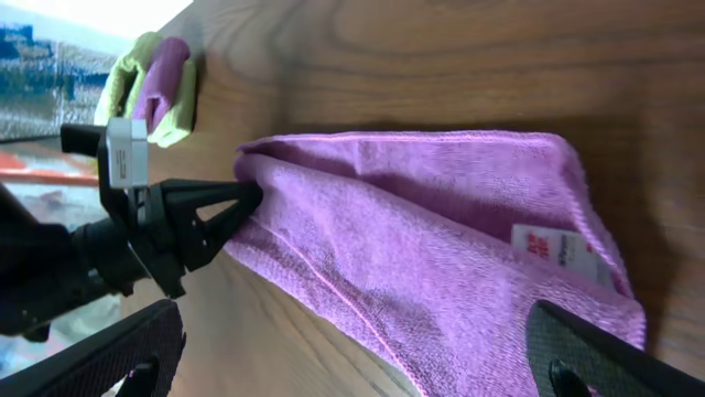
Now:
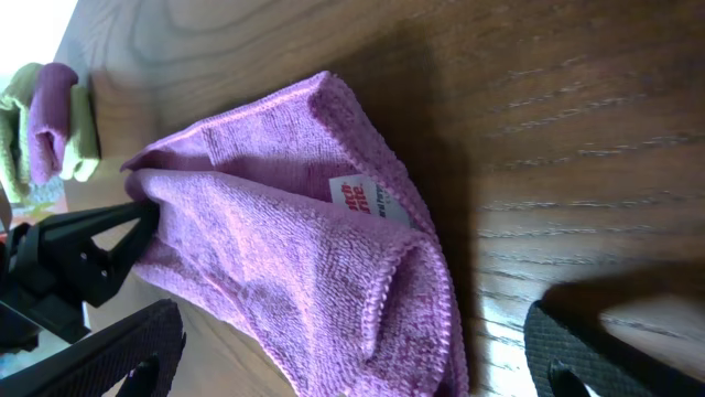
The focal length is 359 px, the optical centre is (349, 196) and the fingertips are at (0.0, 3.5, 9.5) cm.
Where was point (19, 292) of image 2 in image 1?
[146, 243]
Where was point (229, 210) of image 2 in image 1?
[385, 223]
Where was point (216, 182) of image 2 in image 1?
[370, 193]
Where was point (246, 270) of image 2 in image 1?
[371, 279]
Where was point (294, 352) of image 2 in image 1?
[431, 369]
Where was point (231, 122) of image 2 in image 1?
[393, 142]
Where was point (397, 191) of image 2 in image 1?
[613, 259]
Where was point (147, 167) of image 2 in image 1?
[262, 153]
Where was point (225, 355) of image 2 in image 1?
[303, 351]
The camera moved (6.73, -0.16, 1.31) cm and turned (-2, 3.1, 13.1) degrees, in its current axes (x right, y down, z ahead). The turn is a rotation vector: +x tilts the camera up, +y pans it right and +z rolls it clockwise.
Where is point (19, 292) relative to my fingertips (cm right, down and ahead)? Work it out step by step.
In image 1: (146, 243)
Lens distortion: small
With the camera's turn undone = (146, 243) rotated by (2, -3.1, -13.1) degrees = (136, 280)
Parallax in x = 136 - 19 = 117 px
Pixels from centre = 136 - 349 = -213 px
Depth = (focal length · move right - pixels from centre · move ahead) / parallax = (359 · 6.73 - (-213) · 1.31) / 117 = (2416.07 - (-279.03)) / 117 = 2695.1 / 117 = 23.0 cm
Right of the camera ≈ -21.4 cm
Down from the camera ≈ 6.3 cm
From the fingertips = (right, down, depth) - fingertips = (-21.4, 6.3, 23.0) - (0.0, 3.5, 9.5) = (-21.4, 2.8, 13.5) cm
Between the fingers? no
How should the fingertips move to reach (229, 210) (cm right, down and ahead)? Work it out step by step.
In image 1: (385, 223)
Lens distortion: small
With the camera's turn undone = (385, 223) rotated by (2, -3.1, -13.1) degrees = (369, 204)
Parallax in x = 369 - 229 = 140 px
Pixels from centre = 369 - 349 = 20 px
Depth = (focal length · move right - pixels from centre · move ahead) / parallax = (359 · 6.73 - 20 · 1.31) / 140 = (2416.07 - 26.2) / 140 = 2389.87 / 140 = 17.1 cm
Right of the camera = (x - centre x) · depth / focal length = (229 - 349) · 17.1 / 359 = -5.7 cm
Down from the camera = (y - centre y) · depth / focal length = (210 - 196) · 17.1 / 359 = 0.7 cm
From the fingertips = (right, down, depth) - fingertips = (-5.7, 0.7, 17.1) - (0.0, 3.5, 9.5) = (-5.7, -2.8, 7.6) cm
Between the fingers? no
